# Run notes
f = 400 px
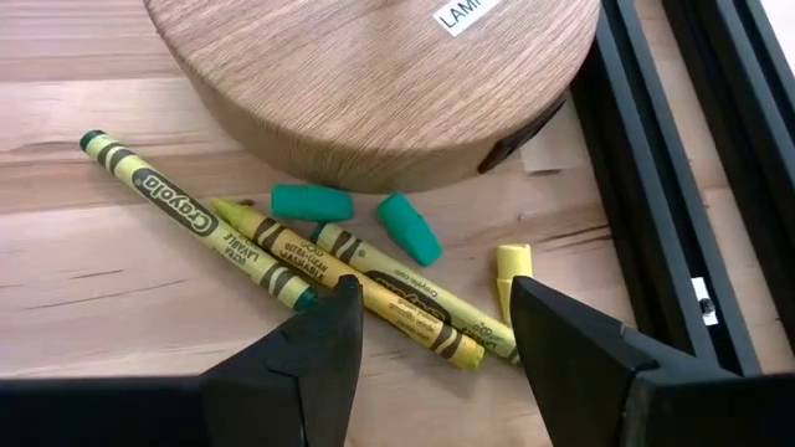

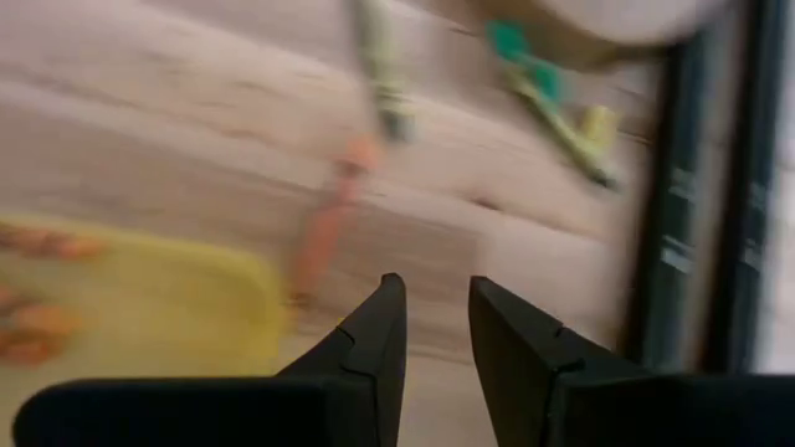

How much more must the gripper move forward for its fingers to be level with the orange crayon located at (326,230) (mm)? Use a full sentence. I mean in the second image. The fingertips would come level with the orange crayon located at (326,230) after a forward move of 74 mm.
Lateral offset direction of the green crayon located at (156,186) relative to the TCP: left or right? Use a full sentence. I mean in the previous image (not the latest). Relative to the end effector, the green crayon located at (156,186) falls on the left.
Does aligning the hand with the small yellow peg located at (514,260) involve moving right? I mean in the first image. yes
